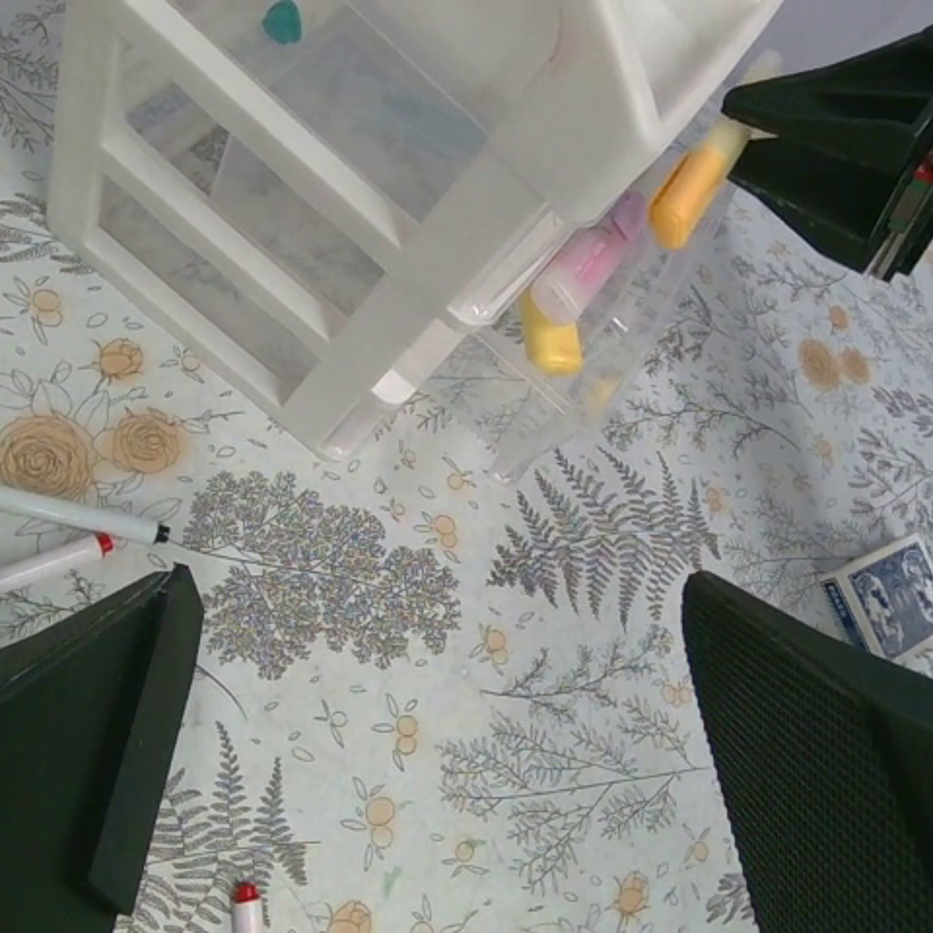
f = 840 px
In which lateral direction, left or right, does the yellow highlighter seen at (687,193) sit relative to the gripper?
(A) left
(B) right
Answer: B
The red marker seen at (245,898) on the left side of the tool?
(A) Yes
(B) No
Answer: A
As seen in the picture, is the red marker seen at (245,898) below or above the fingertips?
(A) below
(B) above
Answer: A
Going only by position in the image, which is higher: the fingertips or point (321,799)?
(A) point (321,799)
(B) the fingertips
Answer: B
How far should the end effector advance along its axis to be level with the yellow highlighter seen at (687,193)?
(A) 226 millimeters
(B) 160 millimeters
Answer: A
